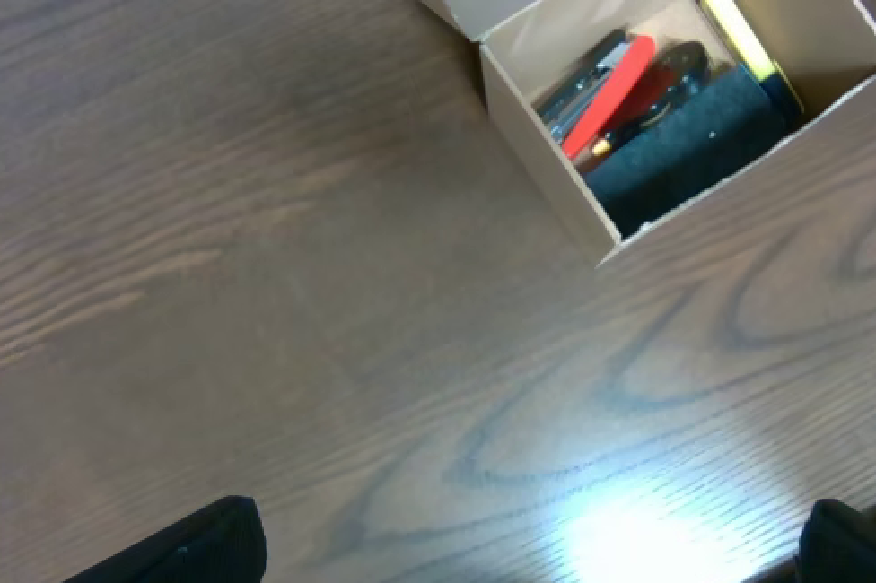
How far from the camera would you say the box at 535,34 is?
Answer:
34.7 cm
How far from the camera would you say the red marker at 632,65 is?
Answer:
39.5 cm
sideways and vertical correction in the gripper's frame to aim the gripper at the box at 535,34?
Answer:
right: 0.5 cm and up: 7.4 cm
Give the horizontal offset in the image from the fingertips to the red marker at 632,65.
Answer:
right: 7.2 cm
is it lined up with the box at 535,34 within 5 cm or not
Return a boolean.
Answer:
false
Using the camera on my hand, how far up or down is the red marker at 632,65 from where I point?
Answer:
up: 5.6 cm
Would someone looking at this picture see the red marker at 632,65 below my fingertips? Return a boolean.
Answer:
false
